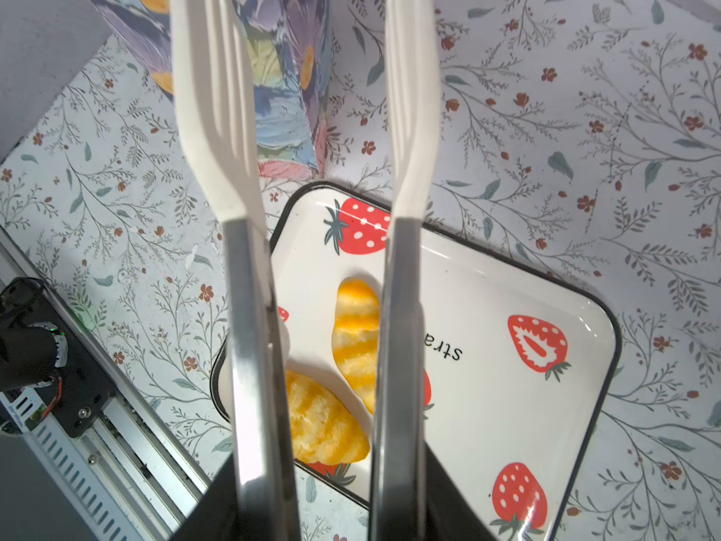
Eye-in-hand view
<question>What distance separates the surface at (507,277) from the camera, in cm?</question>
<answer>32.4 cm</answer>
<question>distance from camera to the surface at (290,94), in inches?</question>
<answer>8.3 in</answer>
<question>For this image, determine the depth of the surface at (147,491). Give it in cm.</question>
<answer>32.1 cm</answer>
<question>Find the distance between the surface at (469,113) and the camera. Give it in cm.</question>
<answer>35.4 cm</answer>
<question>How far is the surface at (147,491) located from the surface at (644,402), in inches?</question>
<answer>20.4 in</answer>
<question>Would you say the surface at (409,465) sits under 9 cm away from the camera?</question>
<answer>Yes</answer>
